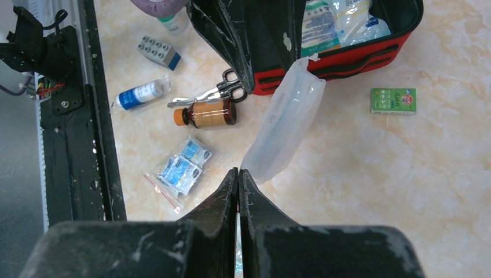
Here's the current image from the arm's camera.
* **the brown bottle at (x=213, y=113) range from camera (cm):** 39
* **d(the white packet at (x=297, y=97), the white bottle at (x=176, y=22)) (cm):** 37
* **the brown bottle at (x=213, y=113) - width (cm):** 4
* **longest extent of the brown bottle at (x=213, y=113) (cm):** 10
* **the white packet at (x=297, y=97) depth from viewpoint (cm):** 18
